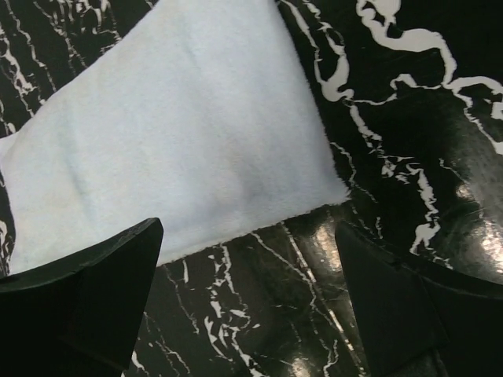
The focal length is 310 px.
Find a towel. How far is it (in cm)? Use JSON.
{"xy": [191, 129], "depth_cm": 22.2}
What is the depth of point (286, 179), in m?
0.191
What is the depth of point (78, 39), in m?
0.282
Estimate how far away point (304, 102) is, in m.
0.184
